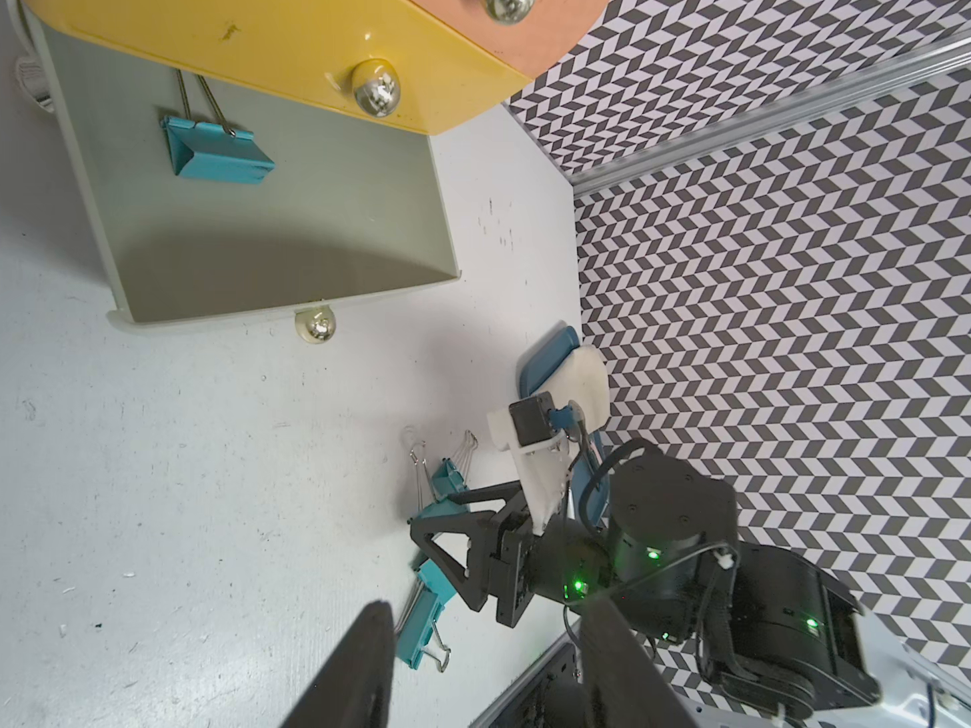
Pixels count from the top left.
[INFO] the yellow drawer at pixel 248,7 z distance from camera: 15.8 cm
[INFO] lateral correction for the yellow drawer at pixel 248,7: left
[INFO] tool-frame up/down offset to the yellow drawer at pixel 248,7: up 12.0 cm
